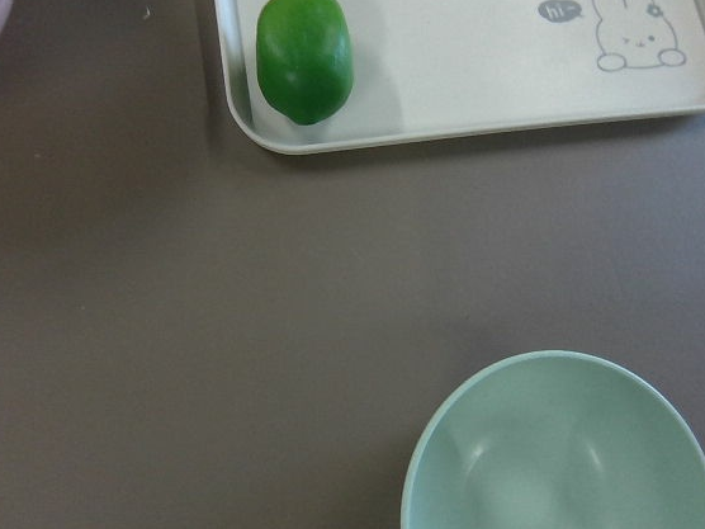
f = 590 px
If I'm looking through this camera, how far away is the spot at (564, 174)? 33.0cm.
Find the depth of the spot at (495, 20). 34.8cm.
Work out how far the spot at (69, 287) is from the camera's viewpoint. 28.5cm.
